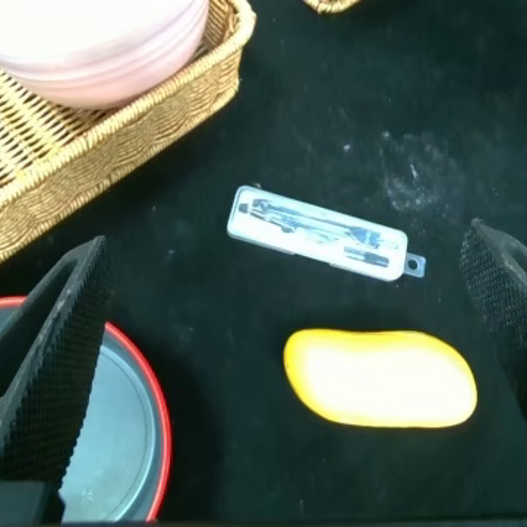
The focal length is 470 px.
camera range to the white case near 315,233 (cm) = 32.7
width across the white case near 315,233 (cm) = 3.7
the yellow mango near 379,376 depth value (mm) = 273
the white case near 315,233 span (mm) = 145
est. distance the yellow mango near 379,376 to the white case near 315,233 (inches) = 4.2
